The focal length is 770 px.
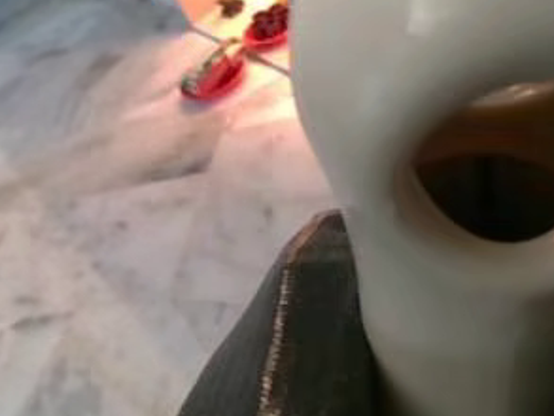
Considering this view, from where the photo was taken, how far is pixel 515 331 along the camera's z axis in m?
0.06

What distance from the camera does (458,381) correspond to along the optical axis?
0.06m

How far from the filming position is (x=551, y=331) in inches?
2.32

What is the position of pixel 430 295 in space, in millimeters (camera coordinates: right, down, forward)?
(12, 7, 58)

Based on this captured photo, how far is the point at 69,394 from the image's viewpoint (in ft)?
4.10

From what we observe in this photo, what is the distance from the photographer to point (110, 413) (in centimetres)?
118.3

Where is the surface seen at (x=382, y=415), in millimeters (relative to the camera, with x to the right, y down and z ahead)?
(10, 19, 72)

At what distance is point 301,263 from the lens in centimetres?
7.1

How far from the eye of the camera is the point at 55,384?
1.28m

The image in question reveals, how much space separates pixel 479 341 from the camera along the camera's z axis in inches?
2.34

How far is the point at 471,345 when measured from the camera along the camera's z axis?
0.06m
